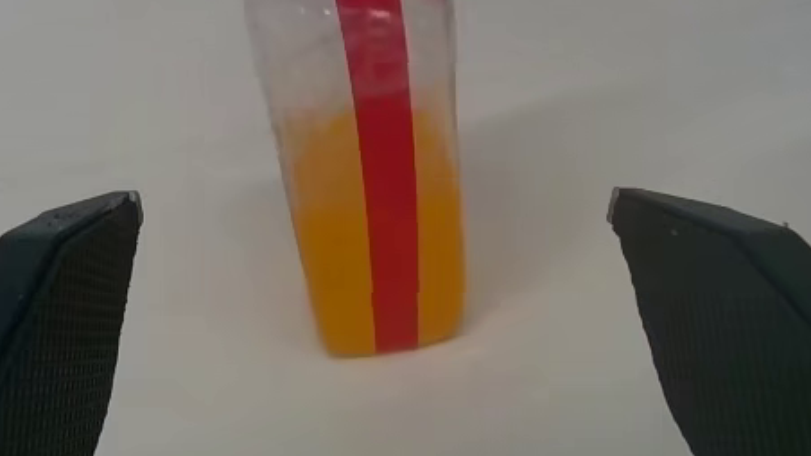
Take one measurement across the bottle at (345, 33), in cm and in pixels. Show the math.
Real span: about 4.0 cm
Edge pixels: (252, 38), (452, 28)
Span in pixels = sqrt((452 - 252)^2 + (38 - 28)^2) = 200 px
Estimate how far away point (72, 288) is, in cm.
7.6
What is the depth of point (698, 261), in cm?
8.2
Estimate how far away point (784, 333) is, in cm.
6.7
